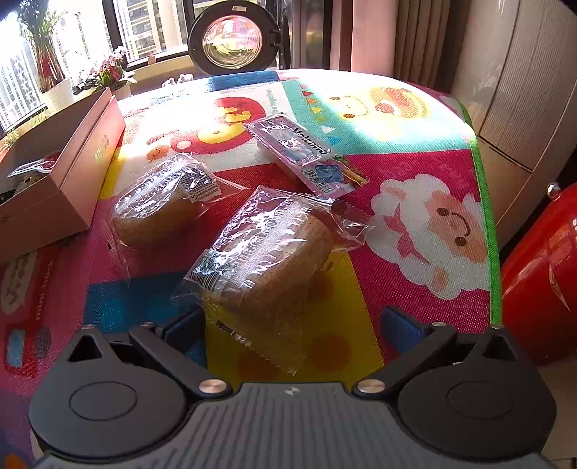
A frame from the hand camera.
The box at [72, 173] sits 171 mm from the camera.
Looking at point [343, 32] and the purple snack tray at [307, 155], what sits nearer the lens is the purple snack tray at [307, 155].
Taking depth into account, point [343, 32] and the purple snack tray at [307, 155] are 478 mm apart.
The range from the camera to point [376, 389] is 55 mm.
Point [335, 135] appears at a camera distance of 258 mm.
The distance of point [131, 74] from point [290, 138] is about 2172 mm.
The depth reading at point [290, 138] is 217 mm.
